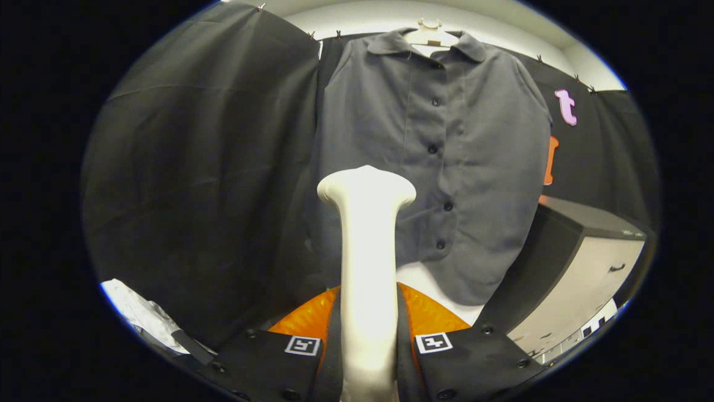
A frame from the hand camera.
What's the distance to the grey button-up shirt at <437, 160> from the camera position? The grey button-up shirt at <437, 160> is at a depth of 12.3 in.
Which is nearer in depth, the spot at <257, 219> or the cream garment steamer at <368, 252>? The nearer to the camera, of the spot at <257, 219> and the cream garment steamer at <368, 252>, is the cream garment steamer at <368, 252>.
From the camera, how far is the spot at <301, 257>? The estimated depth of the spot at <301, 257> from the camera is 47.3 in.
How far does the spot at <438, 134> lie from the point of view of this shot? From the look of it, the spot at <438, 134> is 11.9 in from the camera.
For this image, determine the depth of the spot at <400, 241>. The distance between the lens and the spot at <400, 241> is 13.6 in.
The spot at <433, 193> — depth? The depth of the spot at <433, 193> is 12.5 in.
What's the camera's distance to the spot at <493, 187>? The z-distance from the camera to the spot at <493, 187> is 11.1 in.
